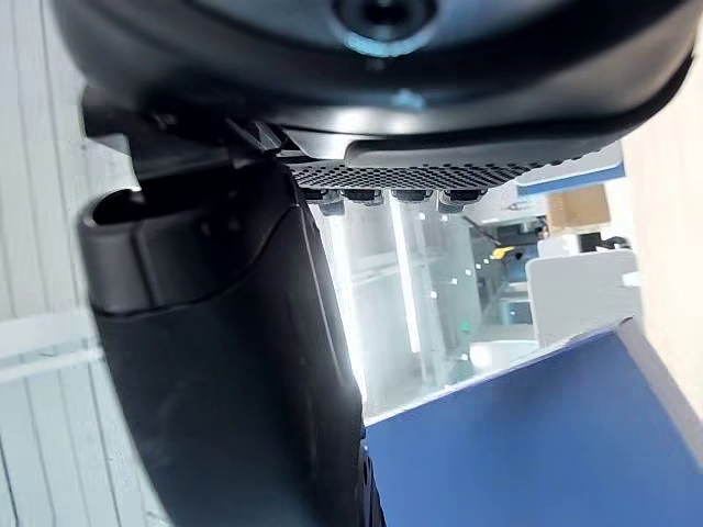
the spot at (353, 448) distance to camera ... 8 centimetres
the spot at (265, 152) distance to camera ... 6 centimetres
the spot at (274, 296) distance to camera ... 6 centimetres
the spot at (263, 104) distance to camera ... 5 centimetres
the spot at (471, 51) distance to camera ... 5 centimetres
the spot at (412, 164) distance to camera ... 7 centimetres
